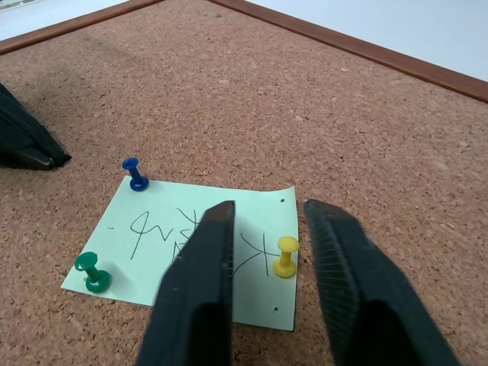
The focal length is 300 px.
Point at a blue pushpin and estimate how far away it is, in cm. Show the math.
Location: (136, 174)
Edge pixels: (127, 159), (142, 190)
Size in the image = sqrt((142 - 127)^2 + (190 - 159)^2) = 34 px
Real size ≈ 1.5 cm
Distance = focal length * real size / size in the image = 300 * 1.5 / 34 = 13.2 cm
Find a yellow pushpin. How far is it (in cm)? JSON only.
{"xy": [286, 255], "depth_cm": 9.8}
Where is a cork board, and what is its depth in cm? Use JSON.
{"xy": [229, 99], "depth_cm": 17.1}
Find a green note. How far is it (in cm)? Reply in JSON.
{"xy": [160, 255], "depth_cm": 10.9}
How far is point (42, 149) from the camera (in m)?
0.134
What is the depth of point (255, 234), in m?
0.113
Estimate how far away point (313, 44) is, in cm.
21.4
